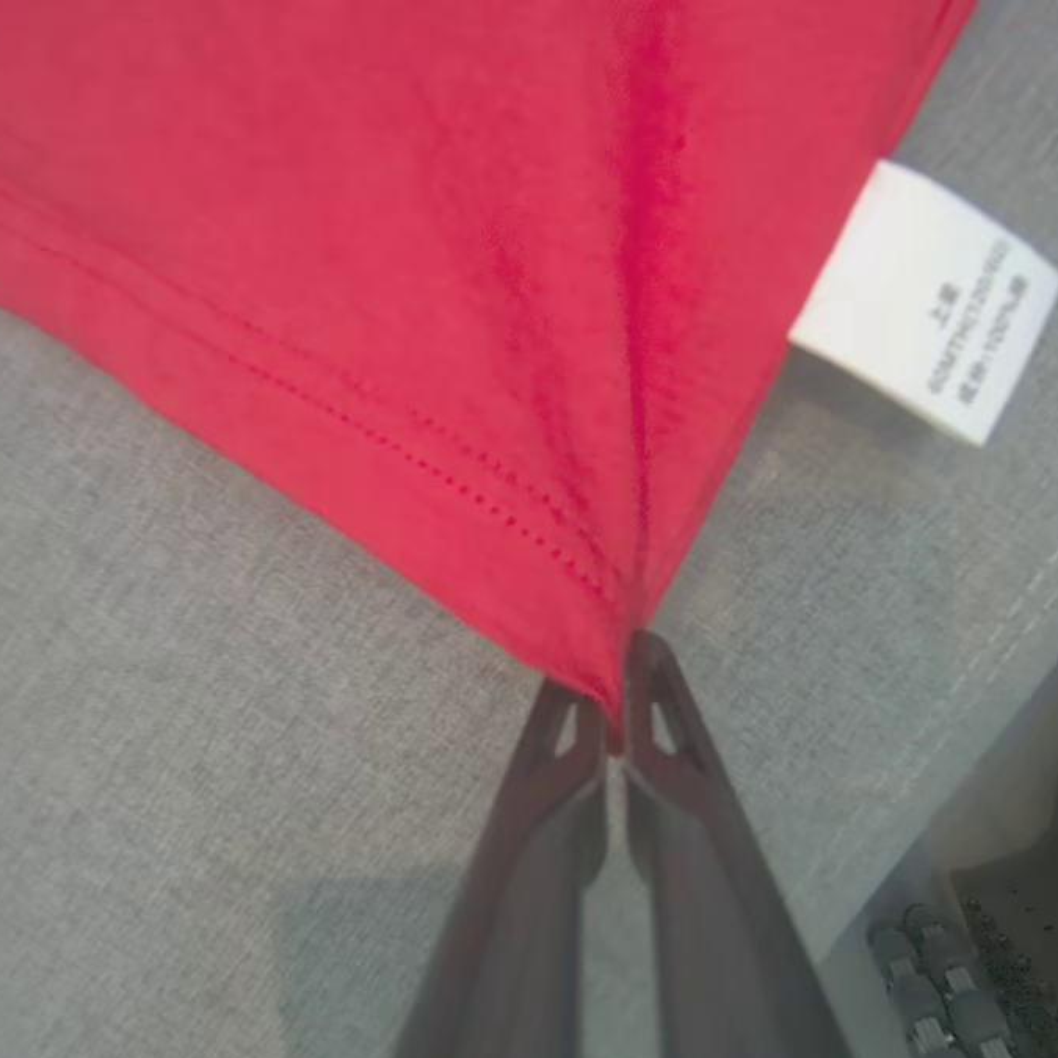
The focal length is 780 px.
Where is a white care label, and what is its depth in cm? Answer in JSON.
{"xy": [927, 297], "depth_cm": 10.1}
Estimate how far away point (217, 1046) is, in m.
0.13
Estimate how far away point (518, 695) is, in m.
0.13
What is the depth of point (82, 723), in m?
0.13
